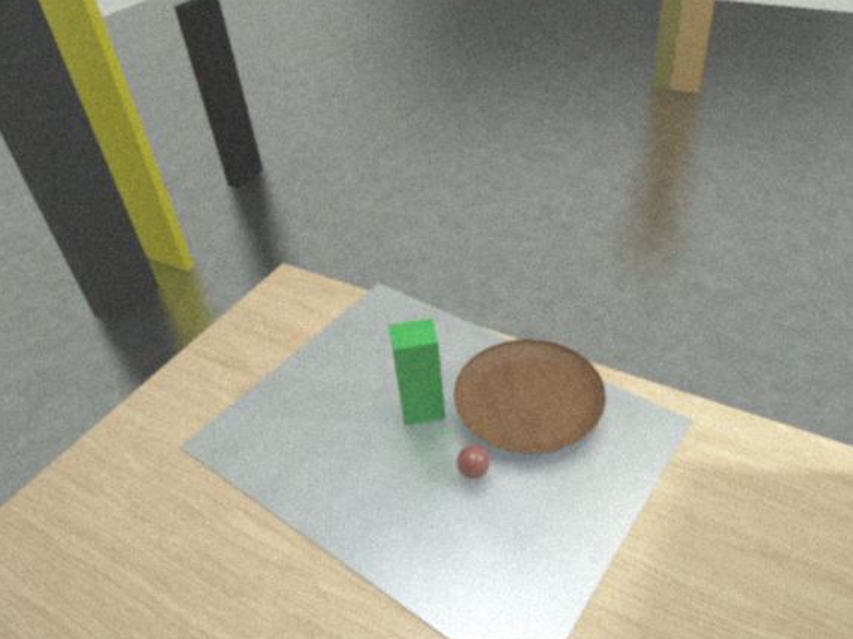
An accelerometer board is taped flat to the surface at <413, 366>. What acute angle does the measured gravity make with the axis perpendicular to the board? 90 degrees
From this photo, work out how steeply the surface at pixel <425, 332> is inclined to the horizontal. 0 degrees
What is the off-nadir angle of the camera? 49 degrees
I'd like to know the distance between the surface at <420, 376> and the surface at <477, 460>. 0.12 metres
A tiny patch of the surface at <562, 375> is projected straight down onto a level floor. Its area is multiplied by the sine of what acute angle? 88 degrees
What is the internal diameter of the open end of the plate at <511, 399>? 0.19 metres
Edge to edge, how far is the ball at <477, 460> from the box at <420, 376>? 0.07 metres
